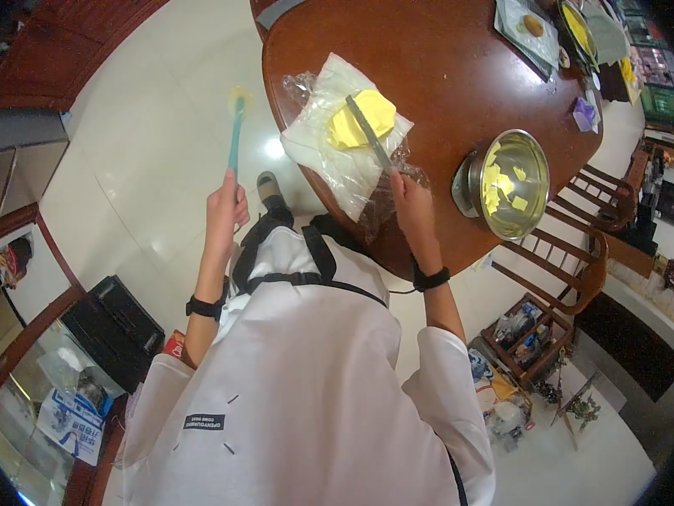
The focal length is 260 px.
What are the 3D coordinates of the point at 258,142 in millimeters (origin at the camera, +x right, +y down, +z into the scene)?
(-374, -527, 1120)

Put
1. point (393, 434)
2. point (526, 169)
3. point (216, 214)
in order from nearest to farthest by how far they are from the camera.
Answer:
point (393, 434), point (216, 214), point (526, 169)

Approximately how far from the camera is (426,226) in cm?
43.5

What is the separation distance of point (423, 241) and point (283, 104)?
1.291ft

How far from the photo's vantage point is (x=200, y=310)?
0.343m

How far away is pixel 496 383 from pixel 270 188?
192.1 centimetres

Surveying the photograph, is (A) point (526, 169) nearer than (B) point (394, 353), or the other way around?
(B) point (394, 353)

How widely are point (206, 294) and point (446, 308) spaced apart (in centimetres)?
38.9

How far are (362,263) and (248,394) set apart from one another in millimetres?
362

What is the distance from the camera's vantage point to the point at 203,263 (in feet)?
1.135

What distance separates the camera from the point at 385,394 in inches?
8.62

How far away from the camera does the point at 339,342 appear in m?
0.265

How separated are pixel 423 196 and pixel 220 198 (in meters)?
0.336

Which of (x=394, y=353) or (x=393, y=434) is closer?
(x=393, y=434)

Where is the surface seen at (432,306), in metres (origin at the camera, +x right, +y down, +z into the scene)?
(0.169, 0.095, 0.429)

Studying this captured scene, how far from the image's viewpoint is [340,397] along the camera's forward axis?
0.195 meters

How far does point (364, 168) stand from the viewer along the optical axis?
54.2 cm

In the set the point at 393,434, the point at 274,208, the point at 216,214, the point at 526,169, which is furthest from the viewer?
the point at 274,208

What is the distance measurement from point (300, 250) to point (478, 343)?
1876 millimetres

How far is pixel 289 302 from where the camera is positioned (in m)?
0.319

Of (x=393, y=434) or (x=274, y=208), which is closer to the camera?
(x=393, y=434)

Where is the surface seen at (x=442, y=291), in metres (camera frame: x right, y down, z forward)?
(0.182, 0.066, 0.417)

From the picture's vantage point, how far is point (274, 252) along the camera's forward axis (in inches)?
17.56
